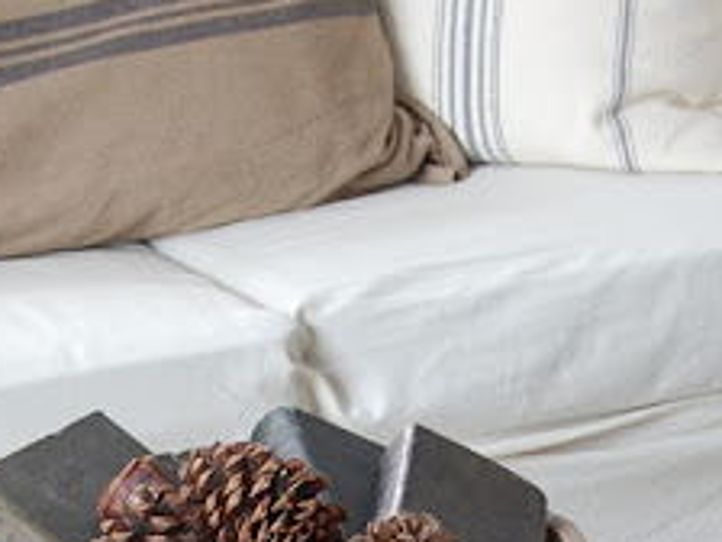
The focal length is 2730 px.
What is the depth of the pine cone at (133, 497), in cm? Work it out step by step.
Edge pixels: (97, 504), (179, 475)
Physical span ≈ 4.0 cm
Span in pixels = √((179 - 97)² + (504 - 475)²) = 87 px
Depth = focal length · physical span / span in pixels = 2730 · 4.0 / 87 = 125.5 cm
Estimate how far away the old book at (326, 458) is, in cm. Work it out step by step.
Edge pixels: (269, 411), (372, 520)
Physical span ≈ 7.6 cm
Span in pixels = √((372 - 269)² + (520 - 411)²) = 150 px
Depth = focal length · physical span / span in pixels = 2730 · 7.6 / 150 = 138.3 cm
